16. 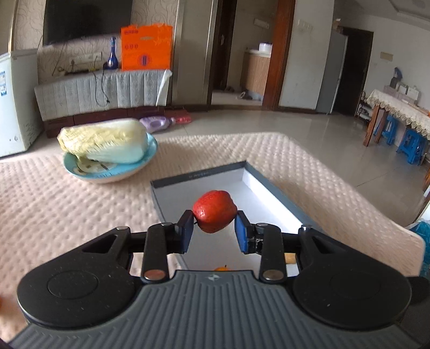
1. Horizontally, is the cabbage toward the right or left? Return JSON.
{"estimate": "left"}
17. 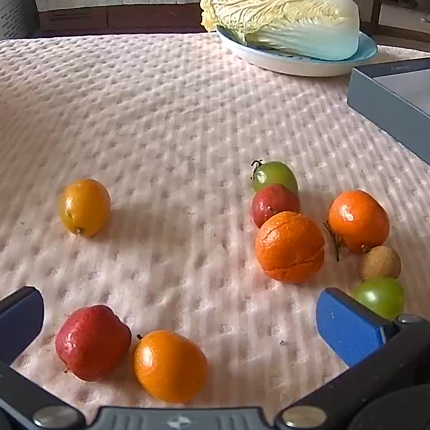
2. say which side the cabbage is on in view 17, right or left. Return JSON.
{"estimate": "right"}
